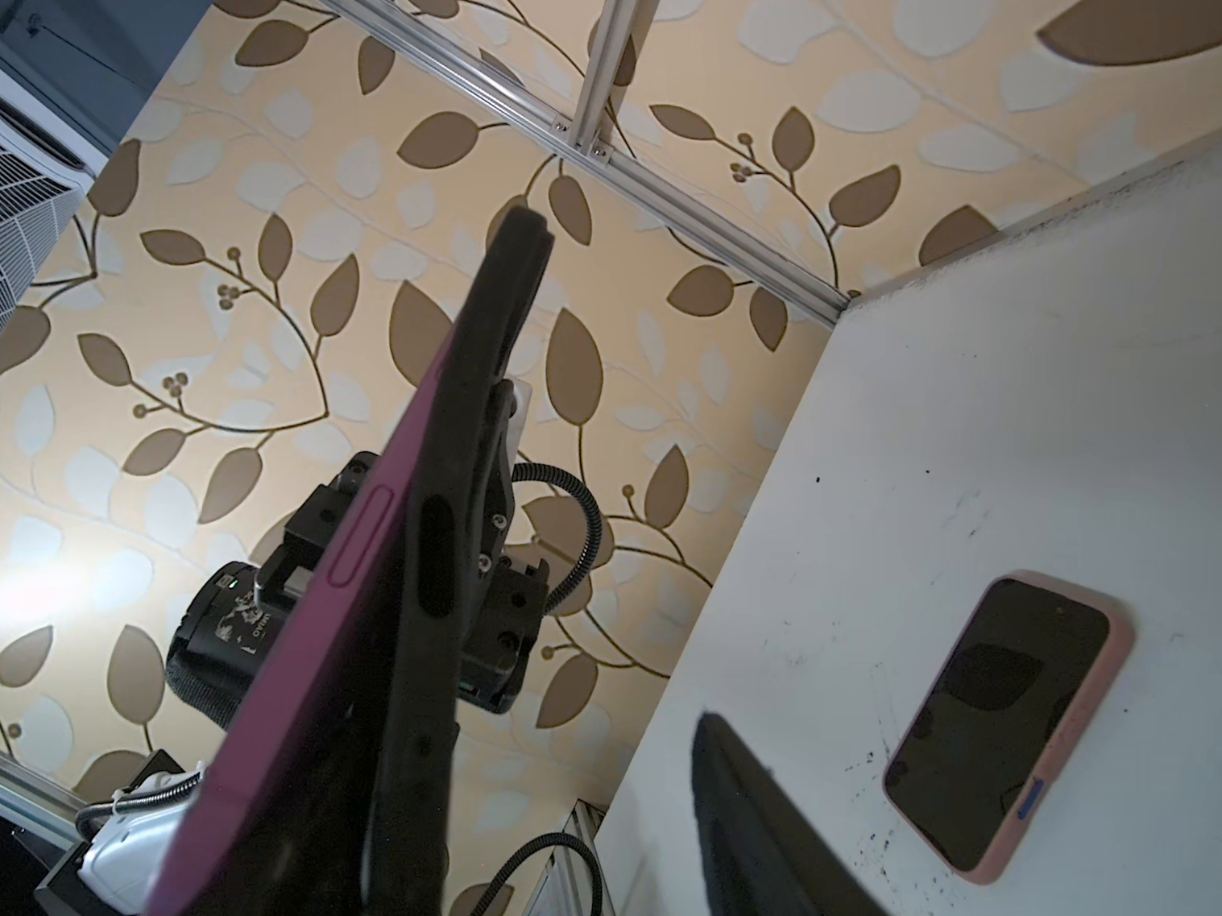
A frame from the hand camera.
How long would the pink-rimmed phone located at x=1045, y=642 be if I held it up to a ruler (m)? Answer in JSON.
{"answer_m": 0.158}
Estimate the real-world distance between the pink-rimmed phone located at x=1045, y=642 and the phone case located at x=1120, y=632. [m] Answer in JSON.
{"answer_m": 0.032}
